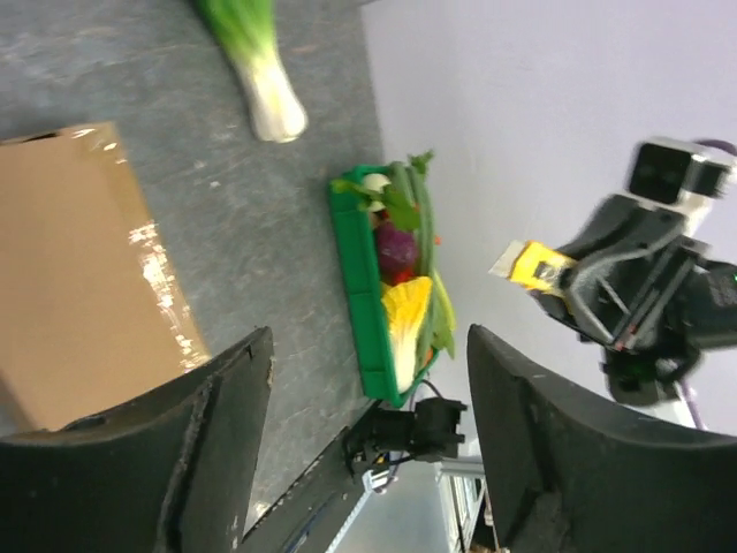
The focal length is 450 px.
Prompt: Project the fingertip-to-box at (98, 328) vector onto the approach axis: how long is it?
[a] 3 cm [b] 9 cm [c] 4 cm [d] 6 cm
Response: [b]

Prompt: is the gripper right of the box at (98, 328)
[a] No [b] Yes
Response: [b]

